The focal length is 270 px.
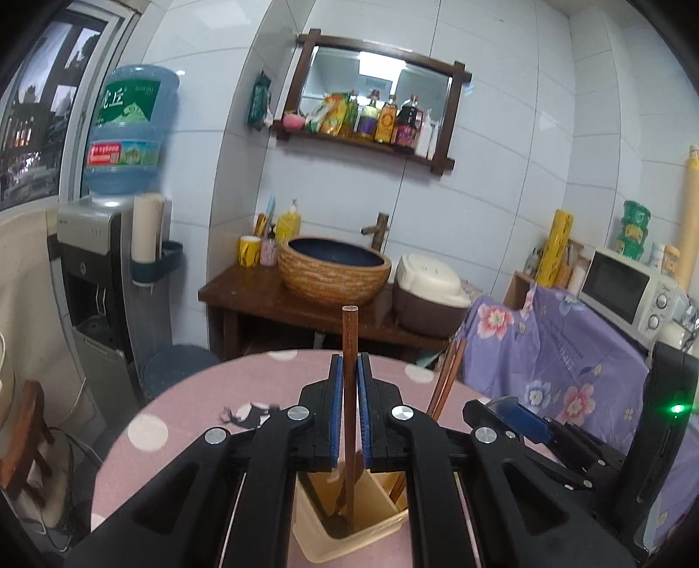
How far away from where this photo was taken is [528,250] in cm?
114.4

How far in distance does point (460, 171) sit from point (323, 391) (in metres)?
1.20

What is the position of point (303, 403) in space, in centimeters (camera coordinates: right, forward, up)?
(-1.6, 8.6, -3.8)

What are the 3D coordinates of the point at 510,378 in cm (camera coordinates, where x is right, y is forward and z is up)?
(52.1, 73.2, -27.8)

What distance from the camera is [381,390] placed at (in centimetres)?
9.4

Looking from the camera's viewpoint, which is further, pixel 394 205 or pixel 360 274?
pixel 394 205

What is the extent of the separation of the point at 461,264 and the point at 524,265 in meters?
0.39

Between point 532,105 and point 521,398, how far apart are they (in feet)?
4.45

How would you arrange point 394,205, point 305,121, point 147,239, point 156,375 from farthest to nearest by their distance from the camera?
point 394,205, point 305,121, point 156,375, point 147,239

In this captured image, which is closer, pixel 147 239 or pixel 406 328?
pixel 147 239

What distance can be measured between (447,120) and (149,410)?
1320mm

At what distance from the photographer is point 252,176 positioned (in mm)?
946

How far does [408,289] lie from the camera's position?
0.73m

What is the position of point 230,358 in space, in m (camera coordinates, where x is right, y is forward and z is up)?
(-0.410, 0.838, -0.223)

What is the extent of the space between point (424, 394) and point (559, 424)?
1.343ft

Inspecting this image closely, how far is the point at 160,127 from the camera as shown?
20.25 inches

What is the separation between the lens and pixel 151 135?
0.49 metres

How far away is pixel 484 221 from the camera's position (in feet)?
3.61

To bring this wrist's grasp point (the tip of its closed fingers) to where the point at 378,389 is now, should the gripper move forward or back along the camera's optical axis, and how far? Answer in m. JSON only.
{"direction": "back", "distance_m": 0.035}

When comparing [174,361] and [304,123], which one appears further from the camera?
[304,123]

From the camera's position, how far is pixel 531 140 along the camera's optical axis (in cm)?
93.1

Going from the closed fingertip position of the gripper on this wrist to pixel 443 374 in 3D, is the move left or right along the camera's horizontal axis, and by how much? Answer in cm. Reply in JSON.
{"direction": "right", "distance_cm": 9.3}

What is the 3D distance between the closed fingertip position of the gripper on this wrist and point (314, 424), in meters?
0.06

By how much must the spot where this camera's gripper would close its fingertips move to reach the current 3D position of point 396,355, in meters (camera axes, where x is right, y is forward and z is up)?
(0.151, 0.721, -0.169)

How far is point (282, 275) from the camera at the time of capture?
82.9 cm

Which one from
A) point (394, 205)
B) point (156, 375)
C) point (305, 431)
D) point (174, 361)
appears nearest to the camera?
point (305, 431)

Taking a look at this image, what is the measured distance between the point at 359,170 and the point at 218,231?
615 mm
